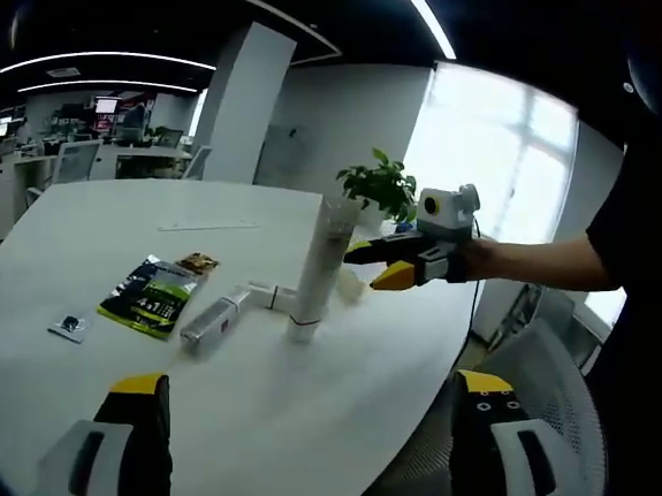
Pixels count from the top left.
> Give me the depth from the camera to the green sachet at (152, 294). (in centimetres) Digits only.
28.3
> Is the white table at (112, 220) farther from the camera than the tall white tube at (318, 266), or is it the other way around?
white table
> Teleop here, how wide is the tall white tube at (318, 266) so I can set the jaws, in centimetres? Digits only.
3.8
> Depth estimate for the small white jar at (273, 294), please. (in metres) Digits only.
0.343
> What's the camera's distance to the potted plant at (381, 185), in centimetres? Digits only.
98.5
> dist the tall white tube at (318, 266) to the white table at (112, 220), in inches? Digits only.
20.8
